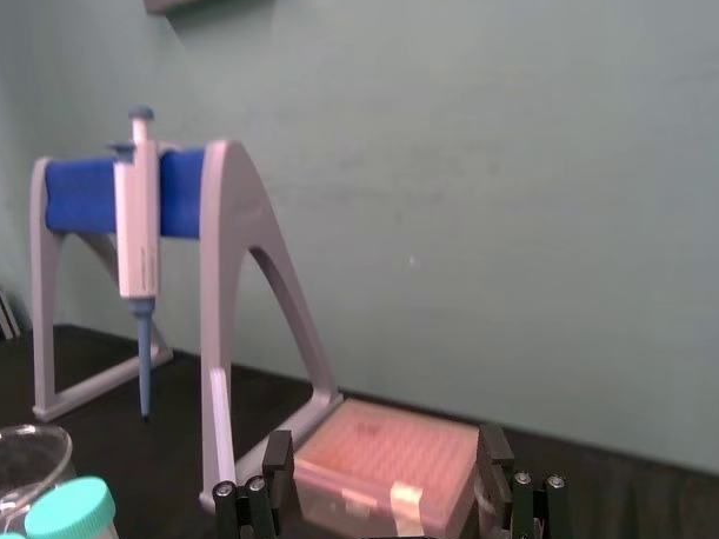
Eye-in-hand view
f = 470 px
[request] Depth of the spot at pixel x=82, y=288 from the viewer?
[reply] Somewhere near 128.6 centimetres.
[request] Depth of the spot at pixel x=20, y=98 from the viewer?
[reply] Somewhere near 110.8 centimetres.
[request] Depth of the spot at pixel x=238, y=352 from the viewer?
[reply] Somewhere near 100.4 centimetres.
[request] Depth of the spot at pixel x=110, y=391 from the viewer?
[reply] Somewhere near 55.1 centimetres.
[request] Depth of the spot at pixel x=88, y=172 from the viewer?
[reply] Somewhere near 43.7 centimetres.
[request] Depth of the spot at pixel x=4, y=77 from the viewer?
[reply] Somewhere near 111.3 centimetres.
